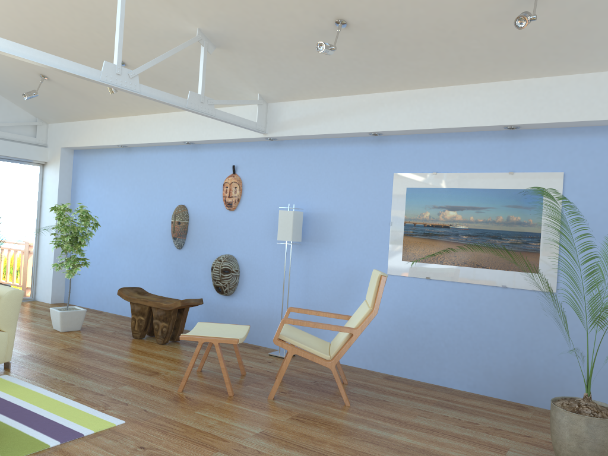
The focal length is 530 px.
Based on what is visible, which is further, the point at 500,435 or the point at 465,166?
the point at 465,166

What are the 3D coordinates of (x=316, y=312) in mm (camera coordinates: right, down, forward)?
(103, 715, 4450)

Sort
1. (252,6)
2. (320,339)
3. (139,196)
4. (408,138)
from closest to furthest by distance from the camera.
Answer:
(252,6)
(320,339)
(408,138)
(139,196)

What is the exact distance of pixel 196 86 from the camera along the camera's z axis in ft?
18.1

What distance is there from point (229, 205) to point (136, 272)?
5.81 ft

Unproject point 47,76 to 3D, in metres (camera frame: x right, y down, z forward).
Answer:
(-3.02, -1.78, 6.19)

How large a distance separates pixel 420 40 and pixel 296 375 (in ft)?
9.62

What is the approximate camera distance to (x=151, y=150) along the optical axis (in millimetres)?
6675

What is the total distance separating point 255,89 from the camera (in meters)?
5.26

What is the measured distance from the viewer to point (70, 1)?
15.4 feet

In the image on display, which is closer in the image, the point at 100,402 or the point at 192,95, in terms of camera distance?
the point at 100,402

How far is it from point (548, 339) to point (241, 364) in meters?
2.49

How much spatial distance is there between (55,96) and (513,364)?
6.05 meters

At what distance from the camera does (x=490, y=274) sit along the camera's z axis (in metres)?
4.36

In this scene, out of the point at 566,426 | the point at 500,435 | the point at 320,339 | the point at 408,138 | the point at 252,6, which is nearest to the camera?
the point at 566,426

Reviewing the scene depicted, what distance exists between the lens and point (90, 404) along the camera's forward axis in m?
3.56

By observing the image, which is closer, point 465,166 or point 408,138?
point 465,166

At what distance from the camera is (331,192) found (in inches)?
205

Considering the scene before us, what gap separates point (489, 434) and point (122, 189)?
5358 mm

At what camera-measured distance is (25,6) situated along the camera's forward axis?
4.95 metres

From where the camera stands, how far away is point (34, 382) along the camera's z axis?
3949mm

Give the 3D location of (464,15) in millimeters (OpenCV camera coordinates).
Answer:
(1111, -1472, 3642)

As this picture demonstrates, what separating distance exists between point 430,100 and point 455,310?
1811 mm
